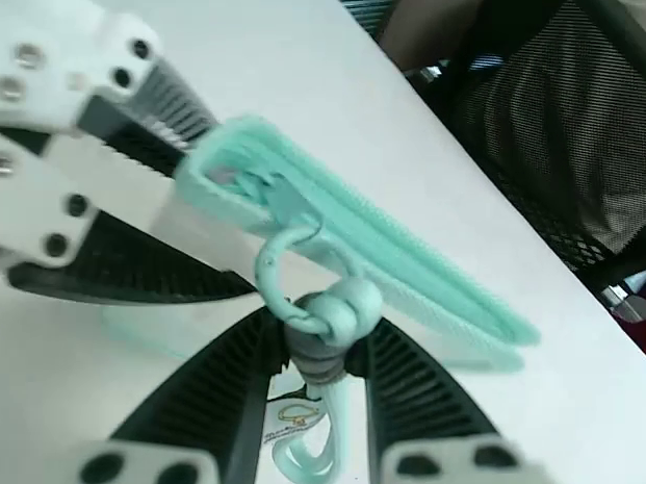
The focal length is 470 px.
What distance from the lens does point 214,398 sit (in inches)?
3.69

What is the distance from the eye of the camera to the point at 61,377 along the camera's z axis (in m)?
0.262

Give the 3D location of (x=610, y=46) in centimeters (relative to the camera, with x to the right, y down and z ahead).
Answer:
(32.1, -21.9, 51.7)

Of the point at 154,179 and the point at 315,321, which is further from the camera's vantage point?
the point at 154,179

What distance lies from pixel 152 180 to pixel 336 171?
159mm

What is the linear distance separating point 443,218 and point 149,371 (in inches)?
11.66

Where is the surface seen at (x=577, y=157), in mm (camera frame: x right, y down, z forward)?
(323, -107, 590)

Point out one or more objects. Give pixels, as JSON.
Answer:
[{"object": "zip pull cord", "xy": [340, 304]}]

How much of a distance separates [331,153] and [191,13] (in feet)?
0.598

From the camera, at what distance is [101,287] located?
132mm

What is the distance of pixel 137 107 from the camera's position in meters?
0.139

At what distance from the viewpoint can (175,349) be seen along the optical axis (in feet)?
0.965

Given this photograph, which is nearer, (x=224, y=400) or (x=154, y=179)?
(x=224, y=400)

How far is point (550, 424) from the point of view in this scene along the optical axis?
0.397 metres

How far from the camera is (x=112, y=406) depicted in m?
0.267

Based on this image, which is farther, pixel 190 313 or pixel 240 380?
pixel 190 313

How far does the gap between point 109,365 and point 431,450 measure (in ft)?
0.805

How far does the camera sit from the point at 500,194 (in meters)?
0.508
